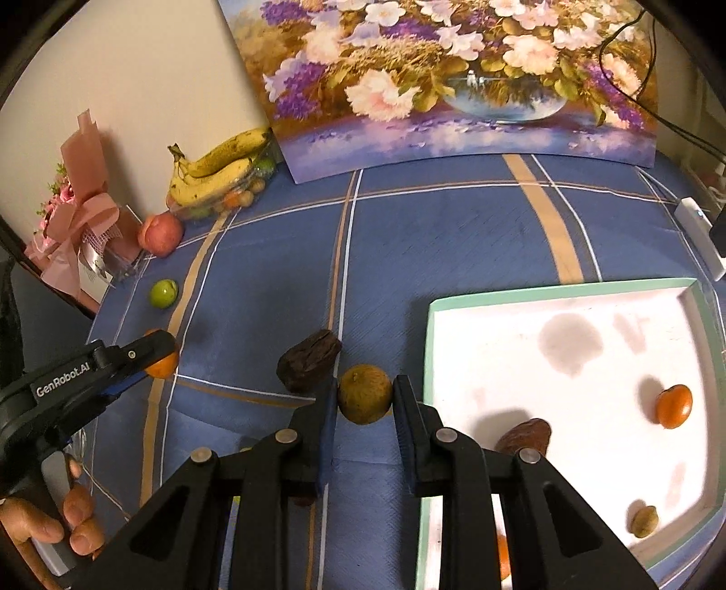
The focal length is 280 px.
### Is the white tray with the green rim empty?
No, the tray is not empty.

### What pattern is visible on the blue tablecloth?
Crossing white and tan stripes

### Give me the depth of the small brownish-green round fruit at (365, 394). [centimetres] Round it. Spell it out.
Eleven centimetres

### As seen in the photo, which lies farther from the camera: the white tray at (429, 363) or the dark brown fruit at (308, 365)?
The dark brown fruit

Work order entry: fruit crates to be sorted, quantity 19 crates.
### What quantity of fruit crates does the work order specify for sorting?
The work order specifies 19 crates.

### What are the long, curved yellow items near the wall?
Bananas

